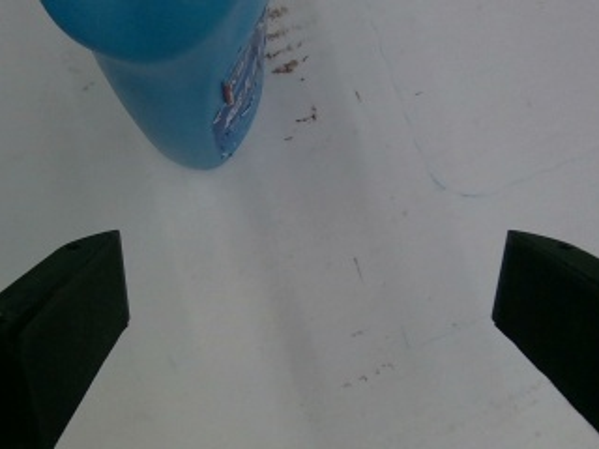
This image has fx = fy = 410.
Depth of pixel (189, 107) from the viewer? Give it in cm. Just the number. 13.4
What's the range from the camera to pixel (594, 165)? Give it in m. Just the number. 0.277
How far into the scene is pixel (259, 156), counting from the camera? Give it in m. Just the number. 0.246
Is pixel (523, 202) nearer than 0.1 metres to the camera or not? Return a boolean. False
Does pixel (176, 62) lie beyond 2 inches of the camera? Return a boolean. True
